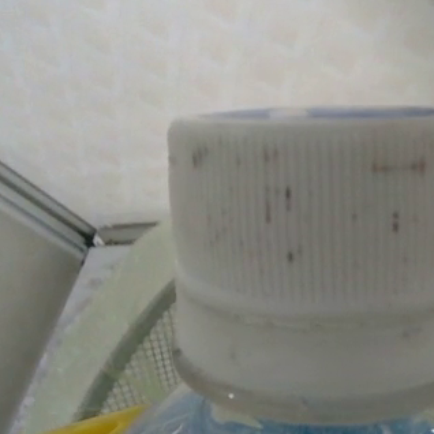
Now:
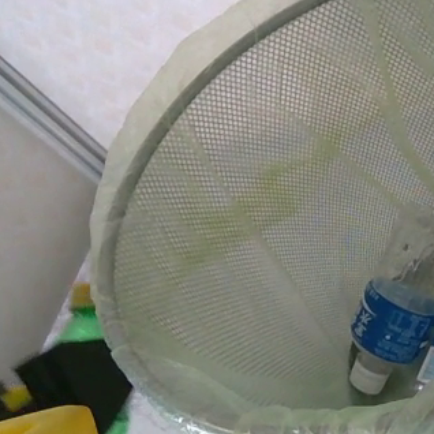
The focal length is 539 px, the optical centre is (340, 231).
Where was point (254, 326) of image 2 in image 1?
out of view
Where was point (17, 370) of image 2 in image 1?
moved
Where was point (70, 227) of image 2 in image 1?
[30, 302]
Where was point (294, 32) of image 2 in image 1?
hidden
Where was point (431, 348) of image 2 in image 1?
out of view
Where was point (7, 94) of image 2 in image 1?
out of view
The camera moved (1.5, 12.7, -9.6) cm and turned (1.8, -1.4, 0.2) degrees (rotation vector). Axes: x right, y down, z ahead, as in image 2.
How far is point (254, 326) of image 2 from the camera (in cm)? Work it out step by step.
Same point in image 1: out of view, so can't triangulate
Depth ≈ 35.8 cm
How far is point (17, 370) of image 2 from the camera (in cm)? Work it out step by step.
Same point in image 1: it moved, so can't triangulate
Depth ≈ 29.8 cm
